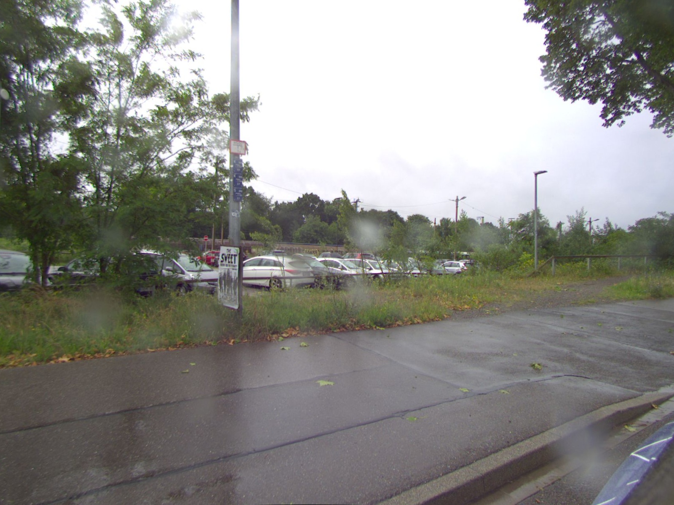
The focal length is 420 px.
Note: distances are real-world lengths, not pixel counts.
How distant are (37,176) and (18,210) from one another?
182 cm

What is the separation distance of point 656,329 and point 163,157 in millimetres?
10189

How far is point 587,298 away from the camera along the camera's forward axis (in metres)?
11.3

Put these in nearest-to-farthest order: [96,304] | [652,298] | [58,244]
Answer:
[96,304] → [58,244] → [652,298]

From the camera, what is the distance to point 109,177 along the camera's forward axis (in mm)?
8181

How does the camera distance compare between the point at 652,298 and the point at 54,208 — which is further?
the point at 652,298

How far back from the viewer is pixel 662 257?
80.7 ft

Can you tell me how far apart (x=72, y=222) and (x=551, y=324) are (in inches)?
382

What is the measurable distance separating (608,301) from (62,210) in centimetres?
1251

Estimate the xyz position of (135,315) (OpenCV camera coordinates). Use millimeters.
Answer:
(-3029, 915, 6097)

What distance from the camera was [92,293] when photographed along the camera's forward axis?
768 cm

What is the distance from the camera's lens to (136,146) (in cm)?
667

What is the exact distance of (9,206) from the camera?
27.9 feet

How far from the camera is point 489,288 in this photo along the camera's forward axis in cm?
1258

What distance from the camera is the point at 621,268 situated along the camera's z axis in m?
22.2

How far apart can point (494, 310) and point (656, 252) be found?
75.5 ft

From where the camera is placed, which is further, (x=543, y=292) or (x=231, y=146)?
(x=543, y=292)

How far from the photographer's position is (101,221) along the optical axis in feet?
27.4

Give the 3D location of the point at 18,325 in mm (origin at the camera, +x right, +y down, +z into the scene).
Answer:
(-4231, 941, 5290)

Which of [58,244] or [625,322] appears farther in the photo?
[625,322]

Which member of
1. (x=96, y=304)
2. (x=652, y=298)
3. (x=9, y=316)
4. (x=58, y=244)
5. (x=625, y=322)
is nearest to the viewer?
(x=9, y=316)

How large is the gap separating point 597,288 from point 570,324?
7703mm

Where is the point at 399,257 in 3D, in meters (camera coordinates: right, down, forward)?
(3.23, 0.27, 22.37)
